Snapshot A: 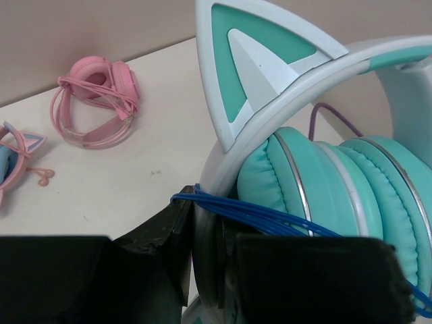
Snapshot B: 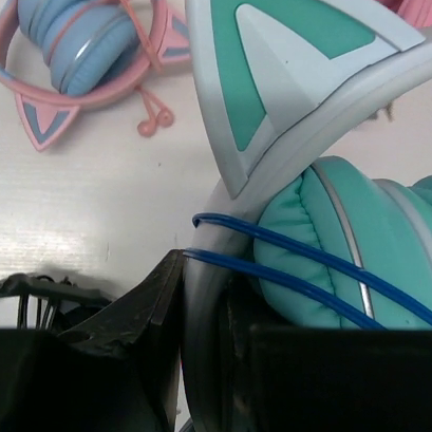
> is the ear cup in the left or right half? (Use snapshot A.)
left
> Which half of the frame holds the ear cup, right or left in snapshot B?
left
